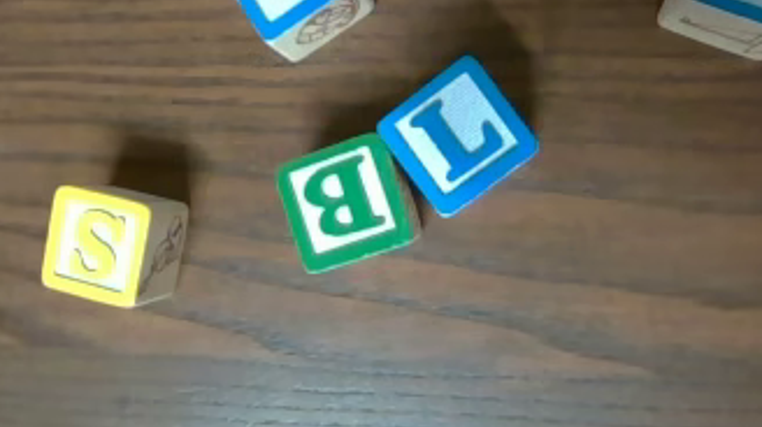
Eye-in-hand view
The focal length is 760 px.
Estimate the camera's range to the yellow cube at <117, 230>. 21.1 centimeters or so.
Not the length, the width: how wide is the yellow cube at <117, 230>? I'd put it at 3.8 centimeters.
